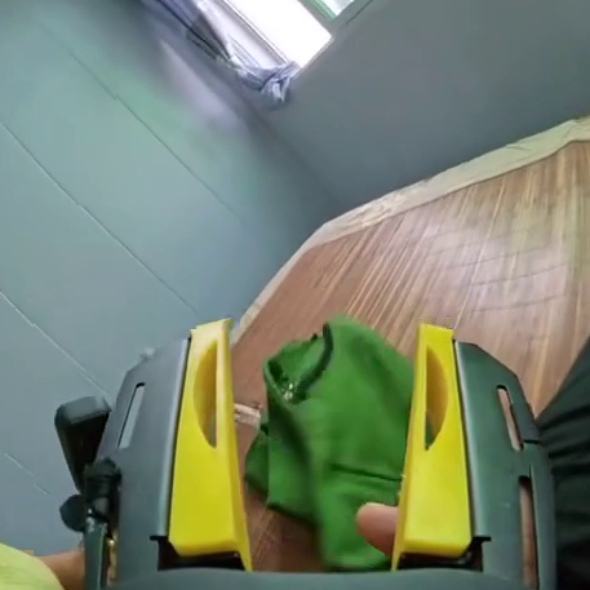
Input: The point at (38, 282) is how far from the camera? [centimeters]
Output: Approximately 154.3 cm.
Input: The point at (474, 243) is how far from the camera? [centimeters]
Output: Approximately 69.7 cm.
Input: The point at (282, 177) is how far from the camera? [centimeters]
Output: Approximately 226.0 cm.
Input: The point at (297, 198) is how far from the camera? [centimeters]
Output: Approximately 230.2 cm.
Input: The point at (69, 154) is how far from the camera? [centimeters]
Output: Approximately 166.1 cm.
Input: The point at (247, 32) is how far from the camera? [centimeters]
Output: Approximately 198.0 cm.
